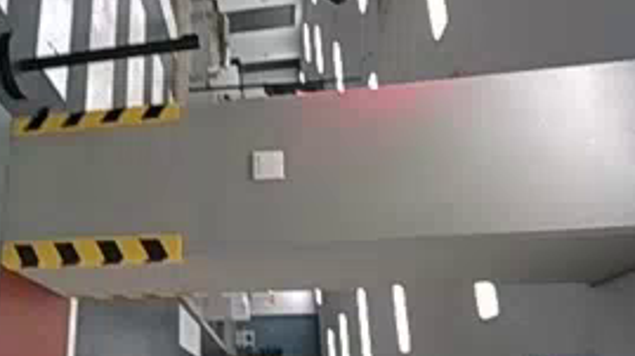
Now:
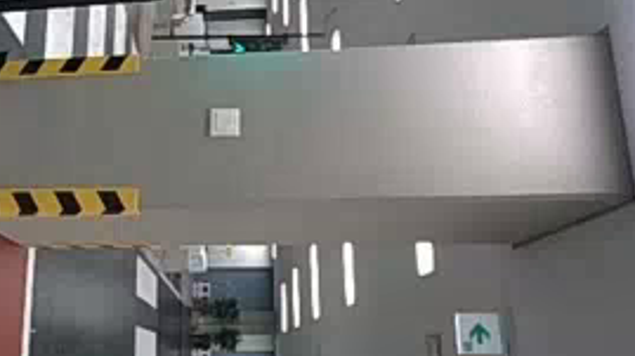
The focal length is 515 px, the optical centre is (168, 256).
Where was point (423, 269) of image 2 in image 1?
[486, 313]
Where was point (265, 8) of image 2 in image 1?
[299, 57]
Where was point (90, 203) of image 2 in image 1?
[133, 252]
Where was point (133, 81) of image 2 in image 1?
[172, 128]
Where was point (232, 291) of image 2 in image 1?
[277, 339]
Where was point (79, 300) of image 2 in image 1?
[121, 351]
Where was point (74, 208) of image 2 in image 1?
[116, 257]
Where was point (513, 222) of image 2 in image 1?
[590, 258]
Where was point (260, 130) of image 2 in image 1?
[305, 172]
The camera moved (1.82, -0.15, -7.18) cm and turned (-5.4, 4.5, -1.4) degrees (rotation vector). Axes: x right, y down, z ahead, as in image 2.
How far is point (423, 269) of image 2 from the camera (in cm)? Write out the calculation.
Match in image 1: (486, 313)
Lens distortion: small
Corrected for the turn = (486, 313) rotated by (5.4, -4.5, 1.4) degrees = (430, 270)
Shift in x = 430 − 423 = 7 px, too small to triangulate
Depth ≈ 394.0 cm
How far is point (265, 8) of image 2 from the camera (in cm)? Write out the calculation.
Match in image 1: (299, 57)
Lens distortion: small
Corrected for the turn = (299, 57) rotated by (5.4, -4.5, 1.4) degrees = (267, 6)
Shift in x = 267 − 265 = 2 px, too small to triangulate
Depth ≈ 1069.5 cm
